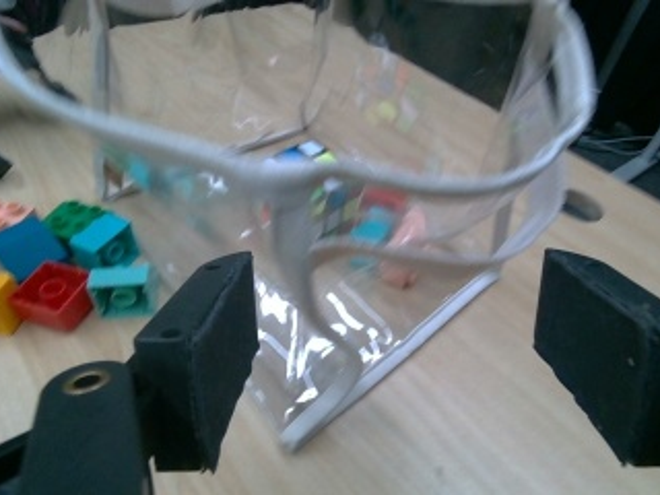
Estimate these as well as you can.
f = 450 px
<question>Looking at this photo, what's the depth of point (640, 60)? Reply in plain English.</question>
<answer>Looks like 67.0 in.</answer>
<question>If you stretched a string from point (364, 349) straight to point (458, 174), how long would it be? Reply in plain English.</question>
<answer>I'd say 8.6 in.</answer>
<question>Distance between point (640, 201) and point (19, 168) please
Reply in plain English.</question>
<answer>Roughly 22.3 in.</answer>
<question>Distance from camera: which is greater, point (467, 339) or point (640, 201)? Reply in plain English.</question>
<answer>Point (640, 201) is the more distant one.</answer>
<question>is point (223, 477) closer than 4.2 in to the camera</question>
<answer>no</answer>
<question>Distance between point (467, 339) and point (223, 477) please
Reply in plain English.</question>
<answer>Best guess: 6.7 in.</answer>
